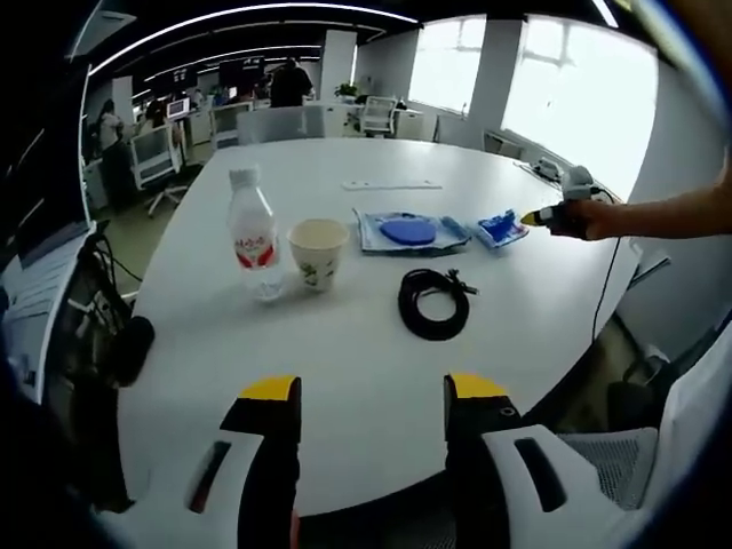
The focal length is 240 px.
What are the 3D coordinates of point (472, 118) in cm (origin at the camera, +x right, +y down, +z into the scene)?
(136.8, -210.5, 261.1)

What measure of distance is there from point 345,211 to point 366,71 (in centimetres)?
643.8

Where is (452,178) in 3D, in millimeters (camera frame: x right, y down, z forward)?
(267, -314, 740)

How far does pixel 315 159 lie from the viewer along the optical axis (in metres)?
0.73

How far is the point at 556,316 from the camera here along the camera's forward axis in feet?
1.10

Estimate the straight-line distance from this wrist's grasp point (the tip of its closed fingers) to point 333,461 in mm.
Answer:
136

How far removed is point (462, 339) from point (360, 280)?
163mm

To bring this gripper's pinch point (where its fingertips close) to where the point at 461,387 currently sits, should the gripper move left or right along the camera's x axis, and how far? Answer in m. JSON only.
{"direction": "right", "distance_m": 0.042}

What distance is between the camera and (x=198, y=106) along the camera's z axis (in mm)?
2841

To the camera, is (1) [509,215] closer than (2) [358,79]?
Yes

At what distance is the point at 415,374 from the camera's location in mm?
249

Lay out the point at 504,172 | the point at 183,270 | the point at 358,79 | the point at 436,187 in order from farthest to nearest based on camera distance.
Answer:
the point at 358,79 > the point at 504,172 > the point at 436,187 > the point at 183,270

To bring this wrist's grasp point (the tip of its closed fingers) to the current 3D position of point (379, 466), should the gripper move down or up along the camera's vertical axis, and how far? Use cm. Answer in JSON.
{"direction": "down", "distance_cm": 13.0}

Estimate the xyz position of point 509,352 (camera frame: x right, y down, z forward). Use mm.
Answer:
(186, 109, 278)

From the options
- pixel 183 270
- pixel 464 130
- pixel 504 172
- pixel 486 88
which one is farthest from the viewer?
pixel 486 88

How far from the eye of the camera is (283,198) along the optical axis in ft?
1.66

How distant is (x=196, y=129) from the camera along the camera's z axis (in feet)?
10.65

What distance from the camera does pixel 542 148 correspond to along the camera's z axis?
6.116 ft

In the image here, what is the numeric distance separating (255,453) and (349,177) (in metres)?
0.66

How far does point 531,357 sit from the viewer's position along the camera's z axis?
0.27 metres

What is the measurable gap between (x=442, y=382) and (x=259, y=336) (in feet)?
0.72

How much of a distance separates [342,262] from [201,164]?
3.55 metres

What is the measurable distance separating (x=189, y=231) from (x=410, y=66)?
16.474 ft

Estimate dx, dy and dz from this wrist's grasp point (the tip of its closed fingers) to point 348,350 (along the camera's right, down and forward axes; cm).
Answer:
(-2.5, 3.8, 13.9)

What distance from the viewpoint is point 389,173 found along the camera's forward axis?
68.9 cm

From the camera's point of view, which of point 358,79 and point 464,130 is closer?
point 464,130

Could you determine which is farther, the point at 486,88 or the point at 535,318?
the point at 486,88
